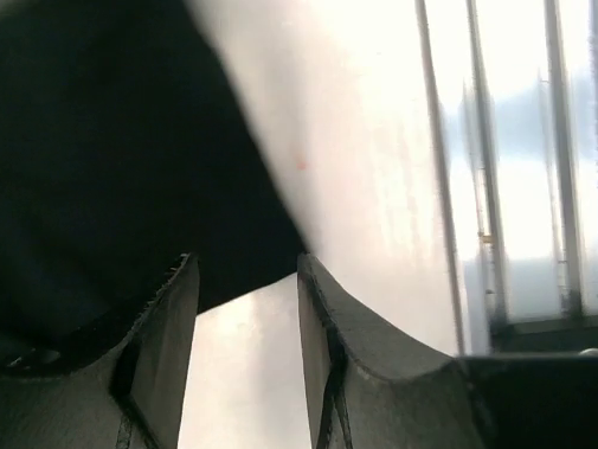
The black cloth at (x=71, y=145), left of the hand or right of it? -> Pretty sure it's left.
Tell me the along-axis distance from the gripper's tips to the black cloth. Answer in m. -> I'd say 0.063 m.
